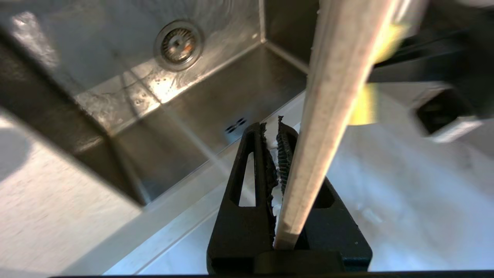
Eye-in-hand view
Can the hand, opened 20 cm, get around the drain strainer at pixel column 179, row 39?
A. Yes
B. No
A

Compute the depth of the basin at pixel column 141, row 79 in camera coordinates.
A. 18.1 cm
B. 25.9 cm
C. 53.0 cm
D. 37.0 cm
C

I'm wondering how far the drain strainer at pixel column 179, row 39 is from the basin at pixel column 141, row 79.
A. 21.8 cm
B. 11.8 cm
B

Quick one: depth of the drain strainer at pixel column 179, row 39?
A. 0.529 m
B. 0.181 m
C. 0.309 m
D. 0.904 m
A

